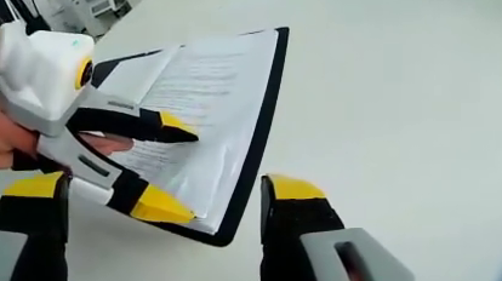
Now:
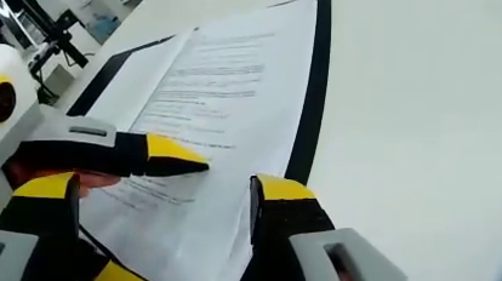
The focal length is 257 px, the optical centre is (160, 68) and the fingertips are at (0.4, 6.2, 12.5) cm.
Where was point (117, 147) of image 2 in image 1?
[141, 117]
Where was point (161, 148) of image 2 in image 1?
[170, 120]
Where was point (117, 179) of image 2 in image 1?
[131, 146]
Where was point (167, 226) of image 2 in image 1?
[170, 177]
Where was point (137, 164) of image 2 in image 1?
[152, 131]
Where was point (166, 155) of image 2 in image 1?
[173, 125]
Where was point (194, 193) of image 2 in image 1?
[188, 156]
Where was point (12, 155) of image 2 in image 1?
[71, 116]
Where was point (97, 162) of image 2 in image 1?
[125, 128]
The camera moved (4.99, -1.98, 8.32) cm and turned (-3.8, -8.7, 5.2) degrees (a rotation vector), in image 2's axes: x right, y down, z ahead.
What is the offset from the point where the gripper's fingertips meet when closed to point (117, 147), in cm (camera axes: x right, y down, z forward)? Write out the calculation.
In image 1: (141, 117)
Lens distortion: small
With the camera's turn undone = (141, 117) rotated by (3.8, 8.7, -5.2) degrees = (184, 99)
Disparity in x = 184 - 117 = 67 px
Pixels from centre = 184 - 160 = 24 px
Depth = (focal length * move right - pixels from centre * move ahead) / disparity = (257 * 4.99 - 24 * 8.32) / 67 = (1282.43 - 199.68) / 67 = 1082.75 / 67 = 16.2 cm
Right of the camera ~ -2.8 cm
Down from the camera ~ 5.1 cm
From the fingertips = (right, down, depth) - fingertips = (-2.8, 5.1, 16.2) - (0.4, 6.2, 12.5) = (-3.2, -1.1, 3.7) cm
Would the fingertips close on that exact spot? no
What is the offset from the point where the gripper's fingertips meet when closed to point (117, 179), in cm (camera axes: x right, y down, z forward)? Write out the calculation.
In image 1: (131, 146)
Lens distortion: small
With the camera's turn undone = (131, 146) rotated by (3.8, 8.7, -5.2) degrees = (177, 128)
Disparity in x = 177 - 117 = 60 px
Pixels from centre = 177 - 160 = 17 px
Depth = (focal length * move right - pixels from centre * move ahead) / disparity = (257 * 4.99 - 17 * 8.32) / 60 = (1282.43 - 141.44) / 60 = 1140.99 / 60 = 19.0 cm
Right of the camera ~ -3.5 cm
Down from the camera ~ 8.9 cm
From the fingertips = (right, down, depth) - fingertips = (-3.5, 8.9, 19.0) - (0.4, 6.2, 12.5) = (-3.9, 2.7, 6.5) cm
Would the fingertips close on that exact spot? no
